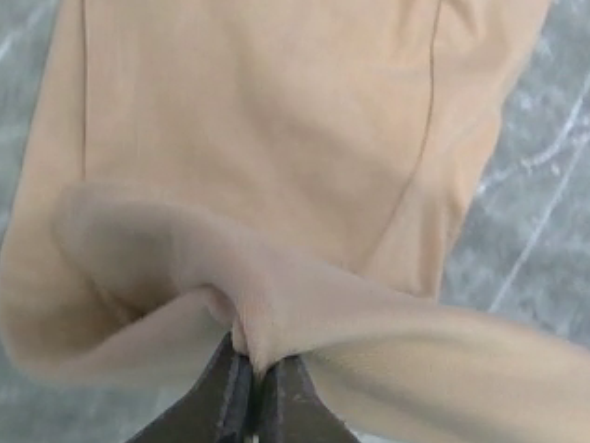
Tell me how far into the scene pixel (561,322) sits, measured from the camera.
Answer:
0.471 meters
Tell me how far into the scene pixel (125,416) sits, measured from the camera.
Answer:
0.307 meters
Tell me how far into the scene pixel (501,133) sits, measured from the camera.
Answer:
0.417 meters
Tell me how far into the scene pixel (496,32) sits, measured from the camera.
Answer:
0.384 meters
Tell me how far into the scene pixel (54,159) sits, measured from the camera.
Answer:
0.277 meters
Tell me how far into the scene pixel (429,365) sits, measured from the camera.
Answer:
0.168 meters
